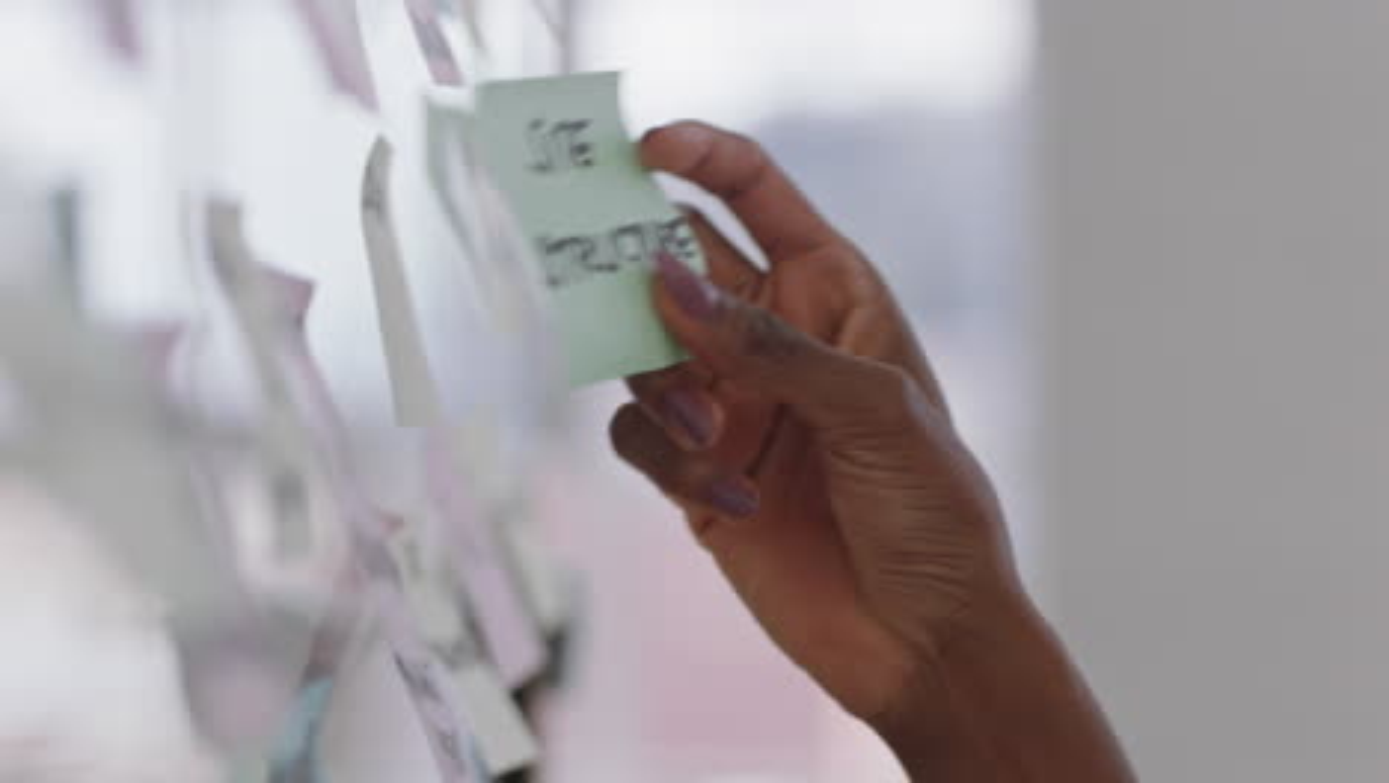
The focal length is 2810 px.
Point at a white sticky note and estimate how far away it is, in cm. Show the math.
Pixel: (396, 301)
Endpoints: (378, 140), (419, 425)
Apparent span = sqrt((419 - 378)^2 + (425 - 140)^2) = 288 px
Real span ≈ 7.1 cm
Depth = focal length * real span / apparent span = 2810 * 7.1 / 288 = 69.3 cm
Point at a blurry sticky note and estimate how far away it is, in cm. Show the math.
Pixel: (586, 217)
Endpoints: (535, 81), (639, 372)
Apparent span = sqrt((639 - 535)^2 + (372 - 81)^2) = 309 px
Real span ≈ 7.9 cm
Depth = focal length * real span / apparent span = 2810 * 7.9 / 309 = 71.8 cm
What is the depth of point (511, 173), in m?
0.708
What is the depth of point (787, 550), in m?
0.882
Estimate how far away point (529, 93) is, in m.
0.708
